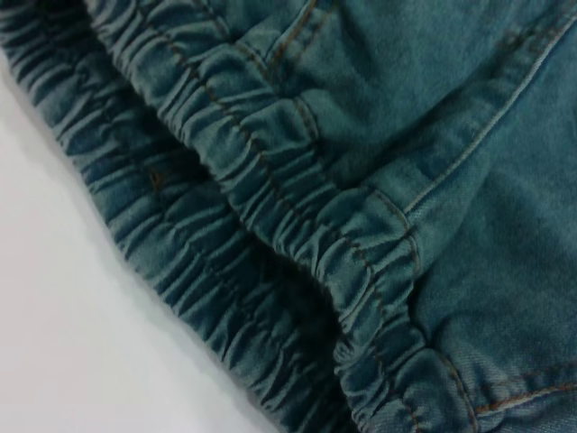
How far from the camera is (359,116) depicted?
0.20 meters

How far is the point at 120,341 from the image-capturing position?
17.1 centimetres

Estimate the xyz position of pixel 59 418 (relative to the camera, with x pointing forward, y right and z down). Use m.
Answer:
(0.159, -0.064, 0.057)

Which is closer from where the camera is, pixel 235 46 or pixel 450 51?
pixel 235 46

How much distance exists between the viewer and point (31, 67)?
0.17 m

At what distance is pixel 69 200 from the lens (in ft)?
0.58

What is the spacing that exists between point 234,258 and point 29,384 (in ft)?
0.23

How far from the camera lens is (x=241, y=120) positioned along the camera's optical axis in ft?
0.59

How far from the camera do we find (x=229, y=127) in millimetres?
178

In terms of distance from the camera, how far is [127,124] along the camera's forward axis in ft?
0.58

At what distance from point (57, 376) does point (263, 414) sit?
0.211ft

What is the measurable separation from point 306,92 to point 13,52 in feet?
0.31

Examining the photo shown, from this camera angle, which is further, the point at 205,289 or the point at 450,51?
the point at 450,51

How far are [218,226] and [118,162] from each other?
38 millimetres

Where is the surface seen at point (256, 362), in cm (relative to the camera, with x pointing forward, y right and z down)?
(17.5, -0.8, 4.6)

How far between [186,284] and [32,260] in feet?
0.15

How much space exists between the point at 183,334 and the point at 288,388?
0.04 meters

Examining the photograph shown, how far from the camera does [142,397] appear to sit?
168mm

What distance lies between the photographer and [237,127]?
0.18m

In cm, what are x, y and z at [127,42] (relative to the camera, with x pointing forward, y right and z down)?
(17.3, -4.8, -5.5)
